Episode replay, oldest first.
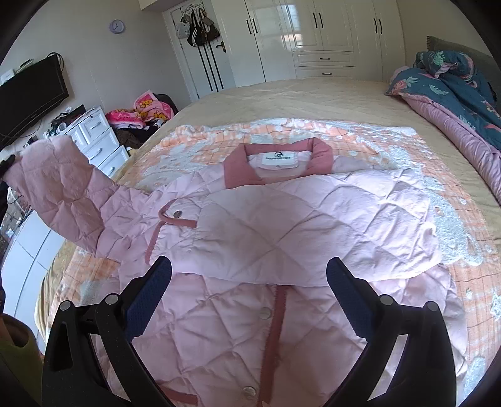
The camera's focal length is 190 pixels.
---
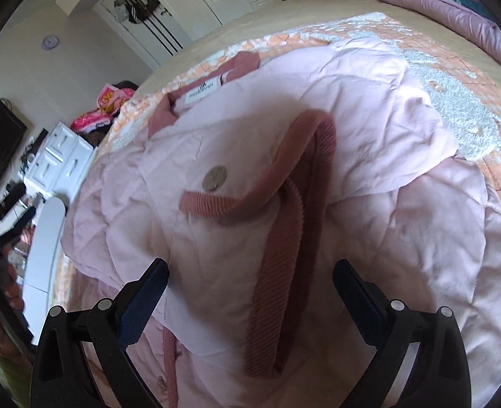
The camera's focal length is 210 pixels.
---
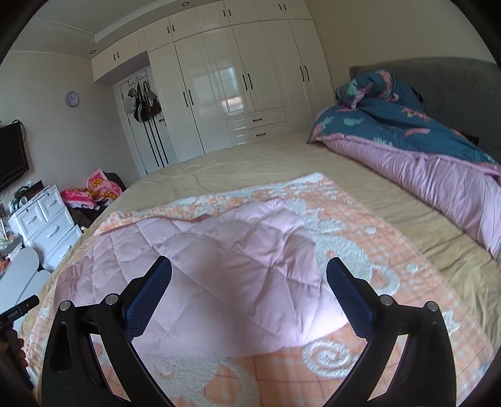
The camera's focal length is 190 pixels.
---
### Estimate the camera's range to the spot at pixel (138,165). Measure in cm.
309.0

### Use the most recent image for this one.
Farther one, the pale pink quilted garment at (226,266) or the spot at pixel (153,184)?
spot at pixel (153,184)

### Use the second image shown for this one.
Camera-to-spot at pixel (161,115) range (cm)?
31.9

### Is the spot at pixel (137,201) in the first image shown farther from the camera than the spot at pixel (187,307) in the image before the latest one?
yep

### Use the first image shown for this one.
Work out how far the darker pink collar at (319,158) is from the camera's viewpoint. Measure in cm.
36.3

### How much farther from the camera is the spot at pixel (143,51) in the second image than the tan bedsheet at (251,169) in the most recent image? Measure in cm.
129.0

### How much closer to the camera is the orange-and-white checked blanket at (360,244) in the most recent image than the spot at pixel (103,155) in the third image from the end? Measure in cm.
83.1

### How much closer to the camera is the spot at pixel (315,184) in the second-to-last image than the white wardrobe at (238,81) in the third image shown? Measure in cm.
205.9

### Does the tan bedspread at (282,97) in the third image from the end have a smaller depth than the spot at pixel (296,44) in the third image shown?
yep

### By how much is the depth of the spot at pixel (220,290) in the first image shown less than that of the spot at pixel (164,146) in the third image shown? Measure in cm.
272.2

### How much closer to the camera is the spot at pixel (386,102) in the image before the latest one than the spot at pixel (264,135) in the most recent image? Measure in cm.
242.5

